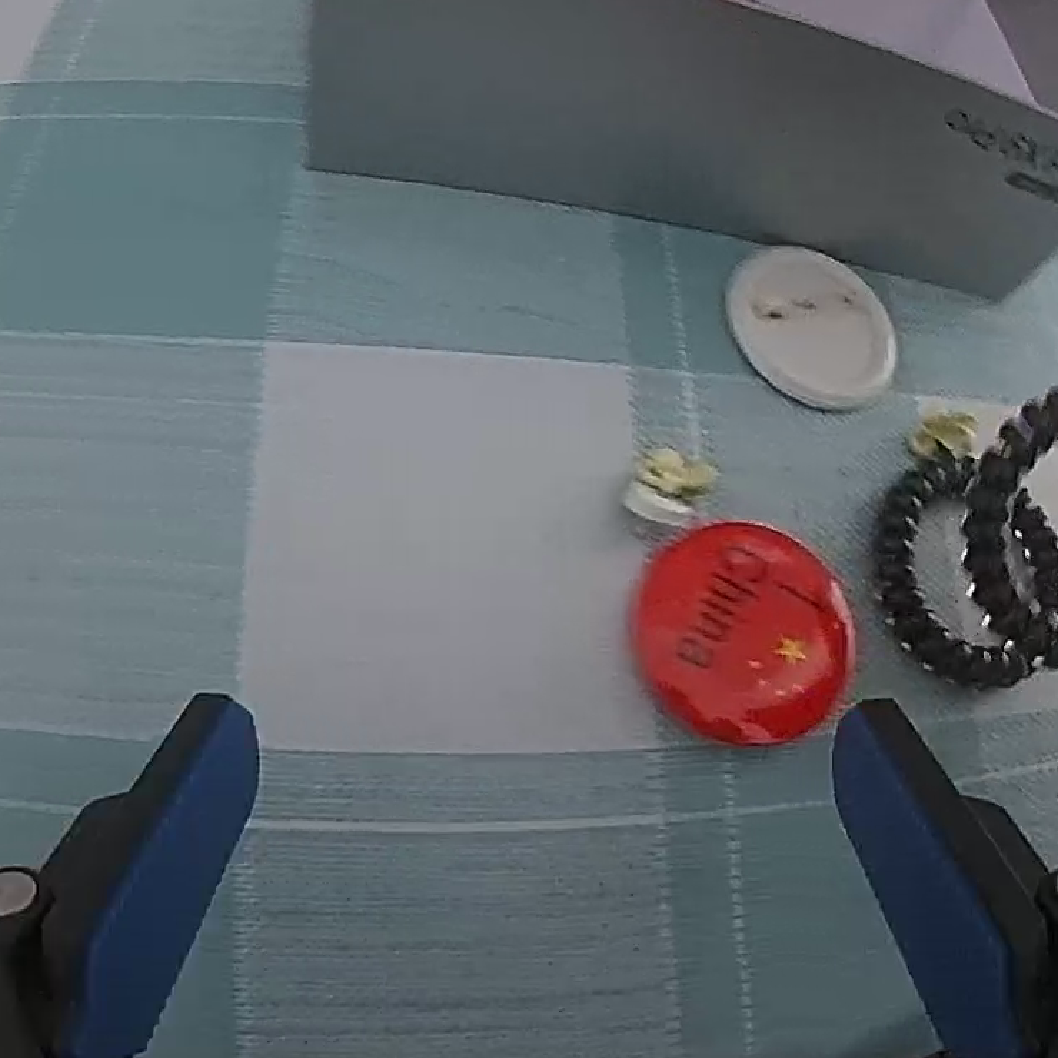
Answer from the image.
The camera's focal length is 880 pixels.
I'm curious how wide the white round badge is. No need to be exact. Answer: 43mm.
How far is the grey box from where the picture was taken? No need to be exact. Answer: 161mm.
